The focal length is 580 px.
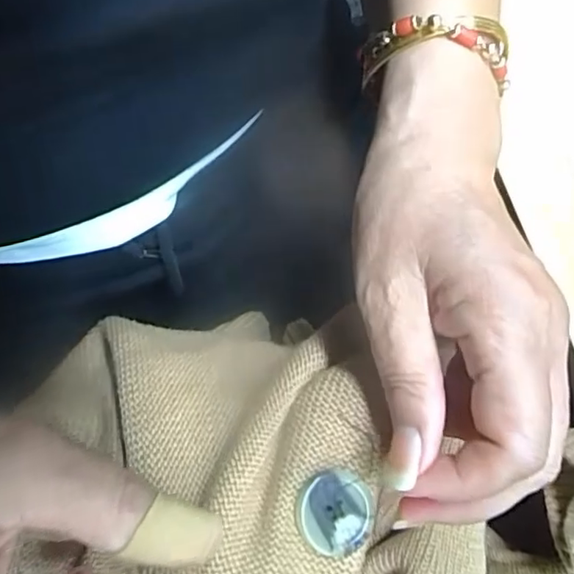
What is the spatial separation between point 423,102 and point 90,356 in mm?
178

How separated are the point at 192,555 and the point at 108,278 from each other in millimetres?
172

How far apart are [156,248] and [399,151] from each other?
131mm

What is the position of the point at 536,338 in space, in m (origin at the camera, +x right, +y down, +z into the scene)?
(0.071, 0.015, 0.167)

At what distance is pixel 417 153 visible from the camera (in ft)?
0.656

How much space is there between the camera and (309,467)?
0.650 ft

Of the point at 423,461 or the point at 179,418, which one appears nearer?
the point at 423,461

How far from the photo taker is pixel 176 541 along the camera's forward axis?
16.0 cm

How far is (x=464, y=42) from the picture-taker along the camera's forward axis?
8.48 inches

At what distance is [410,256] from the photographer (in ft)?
0.604

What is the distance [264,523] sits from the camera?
0.624ft

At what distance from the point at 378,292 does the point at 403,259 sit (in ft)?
0.043

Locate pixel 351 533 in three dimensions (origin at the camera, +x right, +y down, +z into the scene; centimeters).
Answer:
(2.1, 8.1, 19.3)

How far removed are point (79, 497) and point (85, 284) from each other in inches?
6.38

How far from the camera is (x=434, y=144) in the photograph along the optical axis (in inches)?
7.97

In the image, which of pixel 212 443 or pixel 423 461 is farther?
pixel 212 443

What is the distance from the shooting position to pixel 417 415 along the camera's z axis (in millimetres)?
184

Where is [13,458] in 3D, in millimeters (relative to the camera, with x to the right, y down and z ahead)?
(-70, 44, 149)

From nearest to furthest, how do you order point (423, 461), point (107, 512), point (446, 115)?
1. point (107, 512)
2. point (423, 461)
3. point (446, 115)

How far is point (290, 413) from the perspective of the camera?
0.212 metres

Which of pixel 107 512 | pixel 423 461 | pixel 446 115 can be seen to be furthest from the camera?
pixel 446 115

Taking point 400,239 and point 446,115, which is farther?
point 446,115

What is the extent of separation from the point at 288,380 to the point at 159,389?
4.9 cm
